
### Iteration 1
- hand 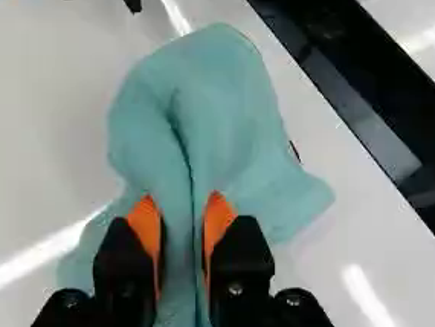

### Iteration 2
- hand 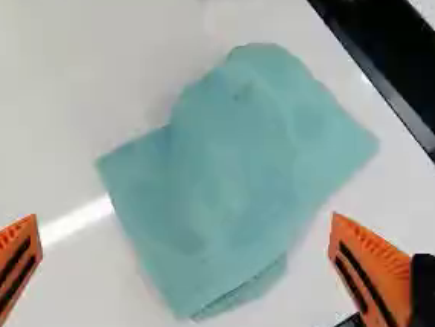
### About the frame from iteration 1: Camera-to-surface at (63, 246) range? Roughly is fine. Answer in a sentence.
The surface at (63, 246) has a depth from the camera of 28 centimetres.

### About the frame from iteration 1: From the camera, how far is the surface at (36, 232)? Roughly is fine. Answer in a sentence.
From the lens, the surface at (36, 232) is about 28 centimetres away.

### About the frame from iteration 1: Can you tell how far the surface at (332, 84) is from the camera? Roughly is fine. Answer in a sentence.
The z-distance from the camera to the surface at (332, 84) is 37 centimetres.

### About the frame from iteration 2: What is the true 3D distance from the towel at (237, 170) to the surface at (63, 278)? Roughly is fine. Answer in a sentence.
As the crow flies, the towel at (237, 170) to the surface at (63, 278) is 17 centimetres.

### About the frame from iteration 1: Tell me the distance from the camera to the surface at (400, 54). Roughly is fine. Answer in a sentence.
Along the camera's viewing axis, the surface at (400, 54) is 36 centimetres out.

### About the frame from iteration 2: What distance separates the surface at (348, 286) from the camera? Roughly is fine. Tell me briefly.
The surface at (348, 286) sits 17 centimetres from the camera.

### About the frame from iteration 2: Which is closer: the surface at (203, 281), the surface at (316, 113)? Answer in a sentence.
Between the surface at (203, 281) and the surface at (316, 113), the one that comes first in depth is the surface at (203, 281).

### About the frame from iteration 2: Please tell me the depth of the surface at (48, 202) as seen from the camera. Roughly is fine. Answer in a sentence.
Along the camera's viewing axis, the surface at (48, 202) is 32 centimetres out.

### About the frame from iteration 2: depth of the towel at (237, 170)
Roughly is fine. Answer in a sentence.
The estimated depth of the towel at (237, 170) from the camera is 32 centimetres.

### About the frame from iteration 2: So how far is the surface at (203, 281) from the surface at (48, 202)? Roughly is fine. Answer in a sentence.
The distance from the surface at (203, 281) to the surface at (48, 202) is 15 centimetres.

